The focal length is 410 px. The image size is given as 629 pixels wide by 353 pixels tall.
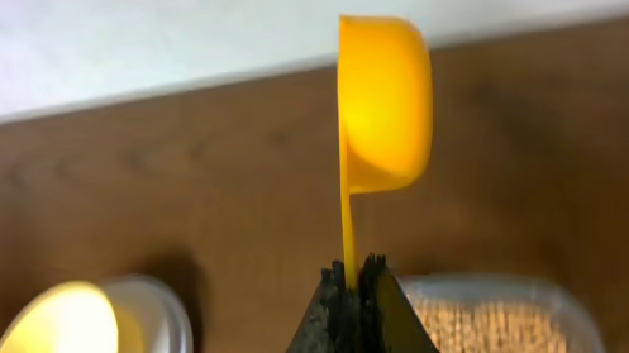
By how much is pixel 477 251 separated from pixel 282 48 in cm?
31.4

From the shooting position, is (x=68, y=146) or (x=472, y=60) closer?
(x=472, y=60)

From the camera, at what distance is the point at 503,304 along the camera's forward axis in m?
0.274

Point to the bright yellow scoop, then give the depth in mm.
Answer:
(385, 101), 105 mm

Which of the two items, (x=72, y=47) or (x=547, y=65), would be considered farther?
(x=72, y=47)

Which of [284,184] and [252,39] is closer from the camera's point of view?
[284,184]

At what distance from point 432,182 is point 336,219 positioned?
0.328 ft

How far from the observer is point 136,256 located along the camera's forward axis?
1.514 feet

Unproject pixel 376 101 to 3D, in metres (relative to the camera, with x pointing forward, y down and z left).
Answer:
(0.105, -0.019, -0.016)

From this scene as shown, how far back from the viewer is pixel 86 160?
0.558 m

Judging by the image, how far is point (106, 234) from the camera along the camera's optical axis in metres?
0.489

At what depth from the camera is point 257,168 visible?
1.520 feet

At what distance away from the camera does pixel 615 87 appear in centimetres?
37.3

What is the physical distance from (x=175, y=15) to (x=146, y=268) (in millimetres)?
275

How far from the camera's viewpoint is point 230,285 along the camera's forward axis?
409mm

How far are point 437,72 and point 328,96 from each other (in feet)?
0.418

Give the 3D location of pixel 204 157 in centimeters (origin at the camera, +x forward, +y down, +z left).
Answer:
(49.6, -2.3, 12.9)

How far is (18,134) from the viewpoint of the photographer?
0.629 m
